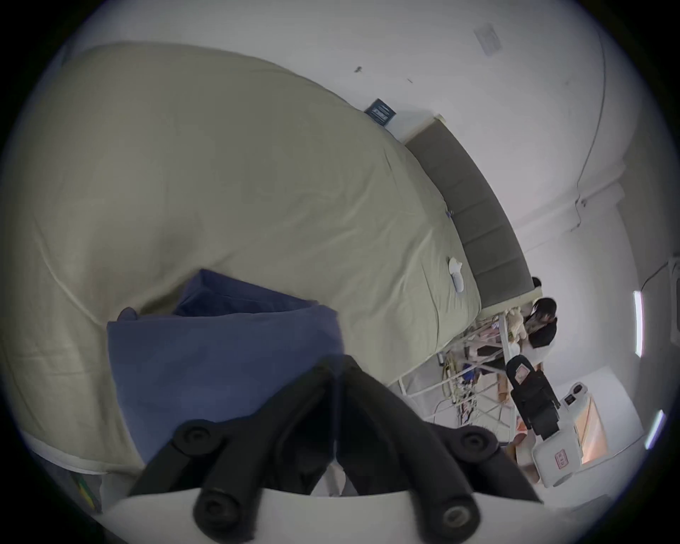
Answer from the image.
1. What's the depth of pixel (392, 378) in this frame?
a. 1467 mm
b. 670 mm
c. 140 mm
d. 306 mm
d.
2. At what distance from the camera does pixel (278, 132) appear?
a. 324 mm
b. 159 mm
a.
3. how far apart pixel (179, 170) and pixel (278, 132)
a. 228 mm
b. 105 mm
a.
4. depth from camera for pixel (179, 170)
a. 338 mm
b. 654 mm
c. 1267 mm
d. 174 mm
d.
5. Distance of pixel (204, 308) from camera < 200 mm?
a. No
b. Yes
b.
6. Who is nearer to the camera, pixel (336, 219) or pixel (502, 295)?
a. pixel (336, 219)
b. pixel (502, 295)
a.
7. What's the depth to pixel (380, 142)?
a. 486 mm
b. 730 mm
b.
